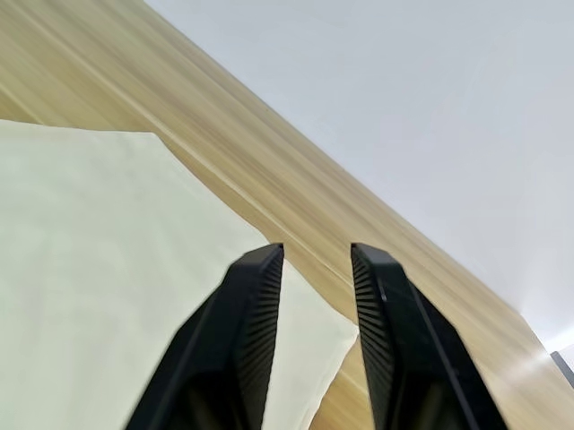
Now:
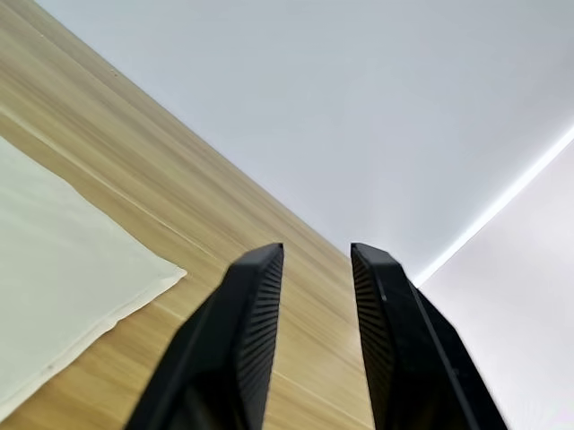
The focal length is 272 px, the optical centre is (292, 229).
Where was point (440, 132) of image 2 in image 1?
out of view
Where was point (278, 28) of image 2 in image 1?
[444, 43]
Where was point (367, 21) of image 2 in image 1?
[561, 20]
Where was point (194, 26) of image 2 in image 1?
[348, 58]
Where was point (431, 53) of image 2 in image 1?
out of view
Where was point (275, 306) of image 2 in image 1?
on the gripper
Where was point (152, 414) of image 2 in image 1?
on the gripper
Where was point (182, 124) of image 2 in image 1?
[326, 157]
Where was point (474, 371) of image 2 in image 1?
on the gripper
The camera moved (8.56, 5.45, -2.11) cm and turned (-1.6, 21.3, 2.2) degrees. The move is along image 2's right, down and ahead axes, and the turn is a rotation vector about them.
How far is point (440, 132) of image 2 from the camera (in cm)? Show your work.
Match in image 1: out of view, so can't triangulate
Depth ≈ 63.0 cm
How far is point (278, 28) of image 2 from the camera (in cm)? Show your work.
Match in image 1: (444, 43)
Lens distortion: small
Without the rotation = (444, 43) rotated by (1.6, -21.3, -2.2) degrees = (325, 51)
Disparity in x = 325 − 278 = 47 px
Pixels from centre = 325 − 292 = 33 px
Depth = (focal length × move right − pixels from centre × move ahead) / disparity = (272 × 8.56 − 33 × (-2.11)) / 47 = (2328.32 − (-69.63)) / 47 = 2397.95 / 47 = 51.0 cm
